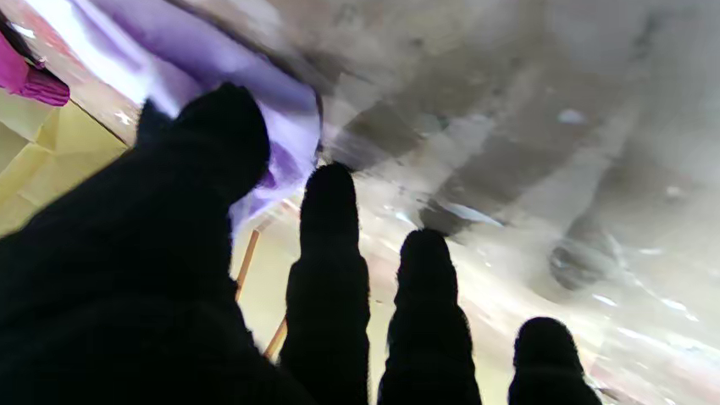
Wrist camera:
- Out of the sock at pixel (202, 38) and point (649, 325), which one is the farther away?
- point (649, 325)
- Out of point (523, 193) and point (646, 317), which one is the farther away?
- point (646, 317)
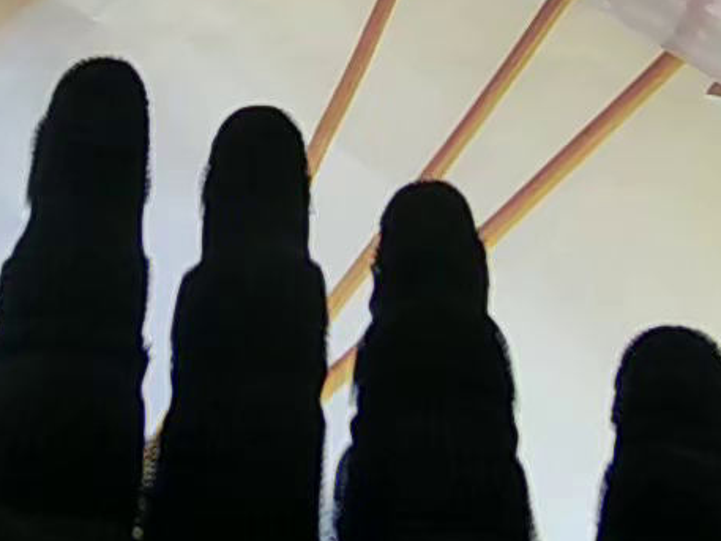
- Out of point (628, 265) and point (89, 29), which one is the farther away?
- point (89, 29)
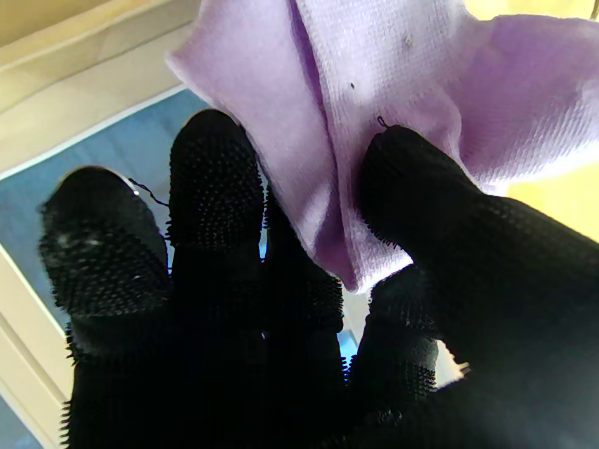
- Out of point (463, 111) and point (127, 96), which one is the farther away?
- point (127, 96)
